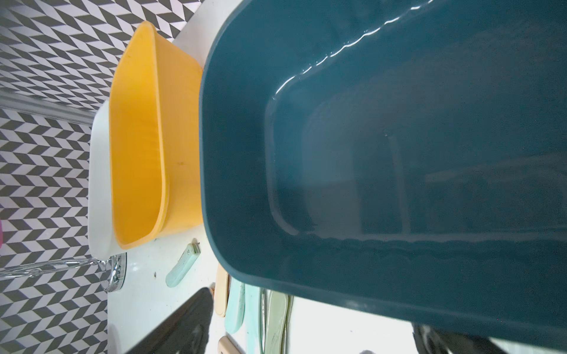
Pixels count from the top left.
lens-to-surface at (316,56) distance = 16.6 centimeters.
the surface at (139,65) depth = 28.8 centimeters.
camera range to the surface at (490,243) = 10.3 centimeters.
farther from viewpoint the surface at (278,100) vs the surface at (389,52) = The surface at (278,100).
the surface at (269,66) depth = 16.9 centimeters.
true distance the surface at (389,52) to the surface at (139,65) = 33.3 centimeters.
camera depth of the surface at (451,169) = 11.6 centimeters.
